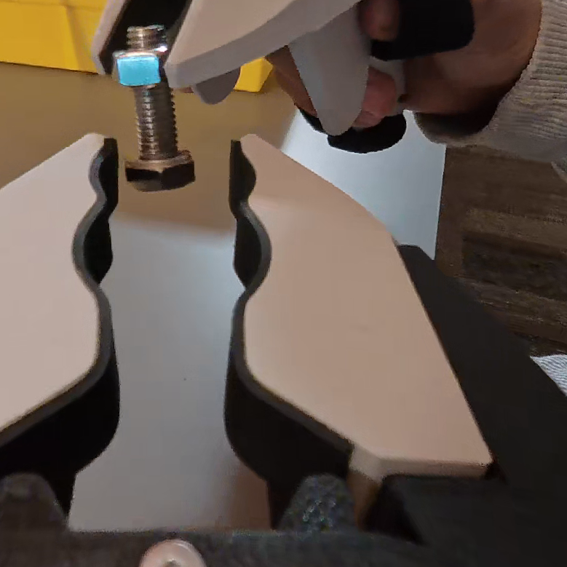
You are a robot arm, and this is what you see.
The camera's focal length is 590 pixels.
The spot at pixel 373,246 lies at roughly 3.8in from the camera.
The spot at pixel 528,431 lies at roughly 3.0in from the camera.
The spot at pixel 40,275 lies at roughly 3.3in from the camera.
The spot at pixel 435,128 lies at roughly 10.0in from the camera.
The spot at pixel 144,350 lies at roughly 8.9in from the camera.
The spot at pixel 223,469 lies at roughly 7.8in from the camera.
